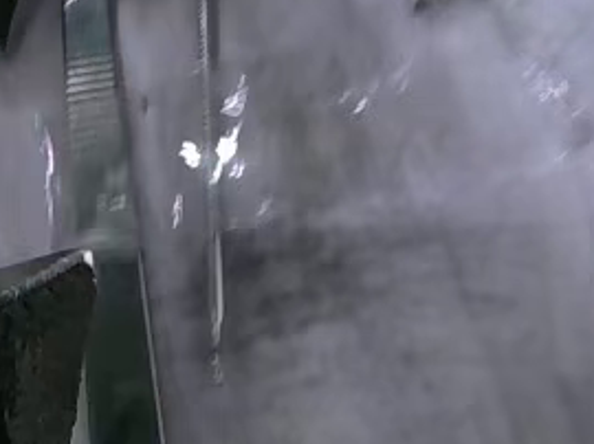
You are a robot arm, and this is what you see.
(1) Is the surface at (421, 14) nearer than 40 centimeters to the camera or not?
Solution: yes
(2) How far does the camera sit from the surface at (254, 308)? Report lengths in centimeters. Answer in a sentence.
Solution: Relative to the camera, the surface at (254, 308) sits at a depth of 12.1 centimeters.
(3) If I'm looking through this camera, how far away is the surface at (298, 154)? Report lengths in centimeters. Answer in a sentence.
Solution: The surface at (298, 154) sits 13.3 centimeters from the camera.
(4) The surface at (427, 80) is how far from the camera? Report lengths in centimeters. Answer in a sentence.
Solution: The range from the camera to the surface at (427, 80) is 14.1 centimeters.
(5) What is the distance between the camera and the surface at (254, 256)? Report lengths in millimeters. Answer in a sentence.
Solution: The surface at (254, 256) is at a depth of 125 millimeters.
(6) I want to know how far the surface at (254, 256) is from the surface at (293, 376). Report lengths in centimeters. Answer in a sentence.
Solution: The distance separating the surface at (254, 256) and the surface at (293, 376) is roughly 1.9 centimeters.
